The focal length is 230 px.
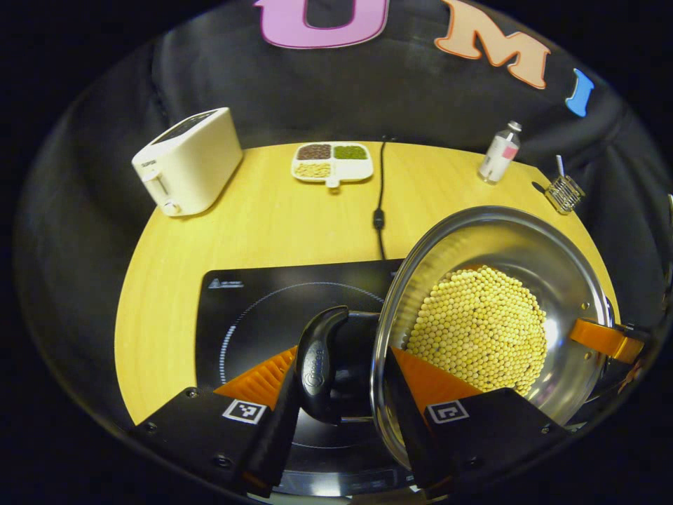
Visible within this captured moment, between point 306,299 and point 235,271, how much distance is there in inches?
3.60

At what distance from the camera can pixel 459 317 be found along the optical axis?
0.550ft

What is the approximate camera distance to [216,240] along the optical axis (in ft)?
1.067

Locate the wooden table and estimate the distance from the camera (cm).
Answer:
[291, 217], 35.3 cm

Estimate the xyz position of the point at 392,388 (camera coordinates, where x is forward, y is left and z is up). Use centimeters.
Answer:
(9.1, -2.7, -7.7)

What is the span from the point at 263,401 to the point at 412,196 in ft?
1.336

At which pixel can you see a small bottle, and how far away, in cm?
[499, 153], 34.6 cm

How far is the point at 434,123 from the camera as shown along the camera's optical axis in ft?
1.427

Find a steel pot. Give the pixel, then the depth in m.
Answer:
[501, 238], 0.163 m

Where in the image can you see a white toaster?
(186,160)

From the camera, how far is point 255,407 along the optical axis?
6.2 centimetres

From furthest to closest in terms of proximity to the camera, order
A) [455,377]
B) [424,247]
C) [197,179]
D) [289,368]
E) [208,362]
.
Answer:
1. [197,179]
2. [208,362]
3. [424,247]
4. [289,368]
5. [455,377]

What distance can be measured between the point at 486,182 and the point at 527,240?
1.210 ft

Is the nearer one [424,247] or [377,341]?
[377,341]

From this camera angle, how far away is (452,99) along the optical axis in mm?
353

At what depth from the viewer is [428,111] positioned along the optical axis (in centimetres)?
39.7

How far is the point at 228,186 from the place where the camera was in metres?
0.403

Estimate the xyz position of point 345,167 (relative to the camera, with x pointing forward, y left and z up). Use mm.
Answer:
(414, -16, 189)

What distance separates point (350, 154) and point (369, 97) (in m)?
0.165

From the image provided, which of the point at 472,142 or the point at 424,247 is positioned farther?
the point at 472,142

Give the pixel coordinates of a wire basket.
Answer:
[563, 193]

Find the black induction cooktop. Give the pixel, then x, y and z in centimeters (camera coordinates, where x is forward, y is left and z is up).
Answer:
[250, 308], at (21.5, 9.0, -6.5)

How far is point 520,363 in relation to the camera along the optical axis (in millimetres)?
134
